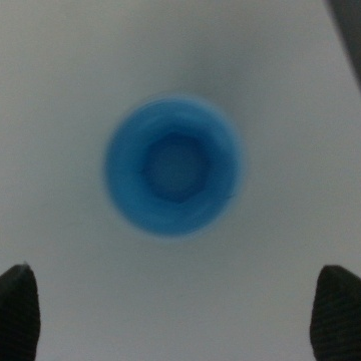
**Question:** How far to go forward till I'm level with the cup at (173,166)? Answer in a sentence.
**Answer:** The approach depth from the fingertips to the cup at (173,166) is about 7.3 in.

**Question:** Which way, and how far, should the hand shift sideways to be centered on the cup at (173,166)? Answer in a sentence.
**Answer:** With respect to the gripper tips, the lateral displacement of the cup at (173,166) is 0.4 in to the right.

